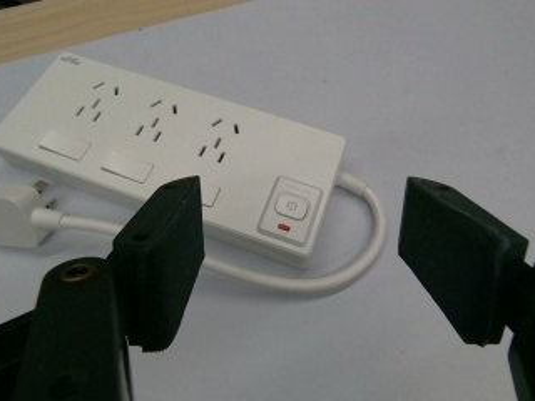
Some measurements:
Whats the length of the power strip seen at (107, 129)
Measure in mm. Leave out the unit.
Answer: 213
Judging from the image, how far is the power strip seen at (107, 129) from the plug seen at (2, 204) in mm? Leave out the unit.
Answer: 72
